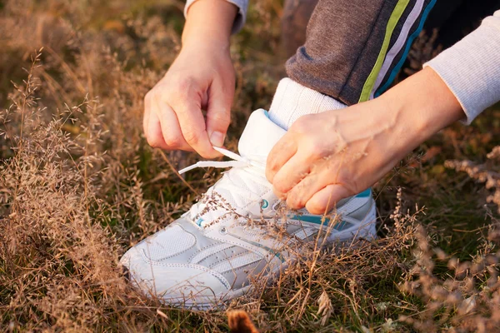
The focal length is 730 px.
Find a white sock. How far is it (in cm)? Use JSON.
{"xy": [298, 102], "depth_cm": 71.7}
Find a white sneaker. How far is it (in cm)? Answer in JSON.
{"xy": [238, 231], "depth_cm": 72.2}
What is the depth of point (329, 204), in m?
0.649
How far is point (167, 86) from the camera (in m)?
0.754
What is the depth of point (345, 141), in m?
0.638
